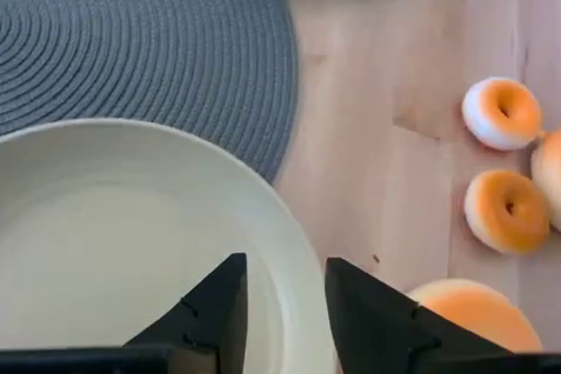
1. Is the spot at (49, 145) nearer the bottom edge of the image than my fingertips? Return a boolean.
False
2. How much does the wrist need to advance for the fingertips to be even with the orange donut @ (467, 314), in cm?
6.2
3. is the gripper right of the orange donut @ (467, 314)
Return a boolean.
False
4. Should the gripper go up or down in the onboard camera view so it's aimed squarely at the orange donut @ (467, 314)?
down
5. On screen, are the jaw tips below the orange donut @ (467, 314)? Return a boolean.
False
